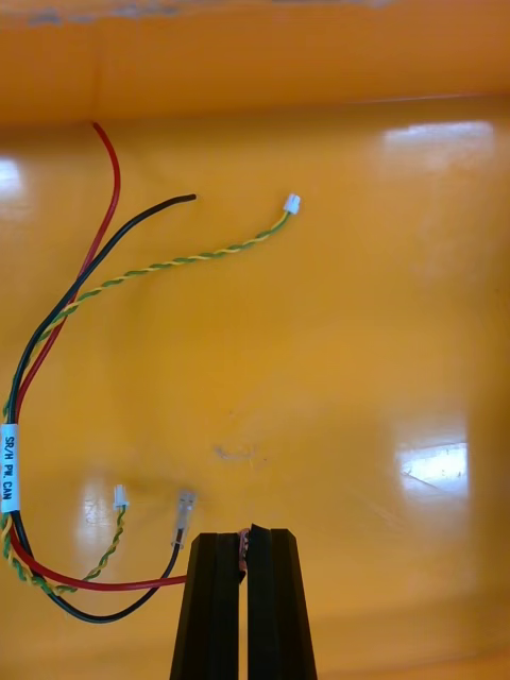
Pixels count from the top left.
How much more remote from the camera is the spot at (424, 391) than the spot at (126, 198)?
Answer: 3.3 cm
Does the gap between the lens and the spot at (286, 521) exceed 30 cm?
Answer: Nope
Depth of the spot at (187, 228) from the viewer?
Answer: 14.4 cm
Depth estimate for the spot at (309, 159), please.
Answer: 14.1 cm
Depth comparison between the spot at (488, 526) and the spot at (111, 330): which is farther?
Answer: The spot at (488, 526)
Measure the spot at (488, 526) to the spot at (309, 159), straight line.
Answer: 18.5 cm
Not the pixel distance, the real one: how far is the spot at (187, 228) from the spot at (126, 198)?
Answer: 2.2 cm
